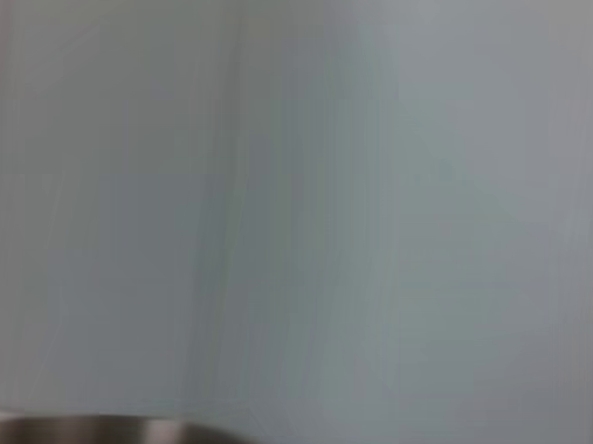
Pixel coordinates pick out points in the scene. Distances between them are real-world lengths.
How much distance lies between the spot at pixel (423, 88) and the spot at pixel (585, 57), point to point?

13.3 centimeters

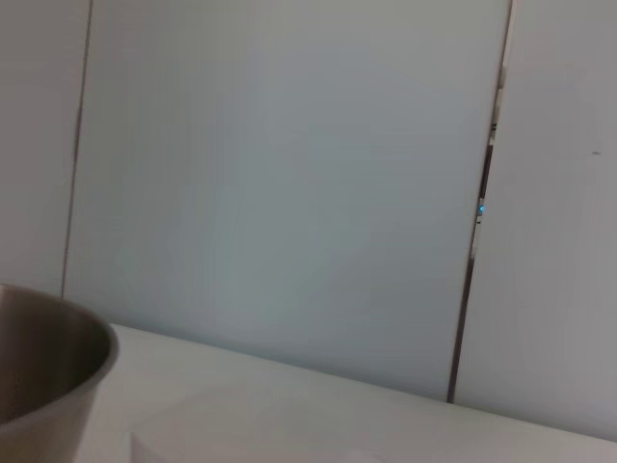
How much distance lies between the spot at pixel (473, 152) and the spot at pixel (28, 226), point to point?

46.6 centimeters

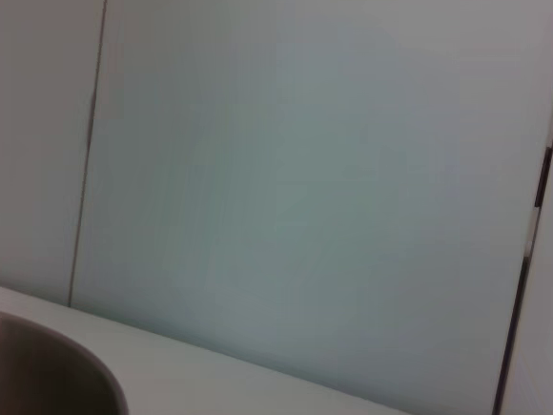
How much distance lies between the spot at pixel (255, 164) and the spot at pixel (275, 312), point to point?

13.1 centimeters

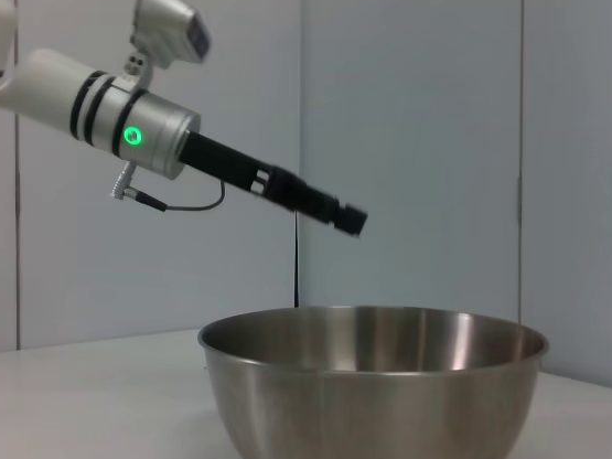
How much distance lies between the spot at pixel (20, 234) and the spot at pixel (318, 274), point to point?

40.9 centimeters

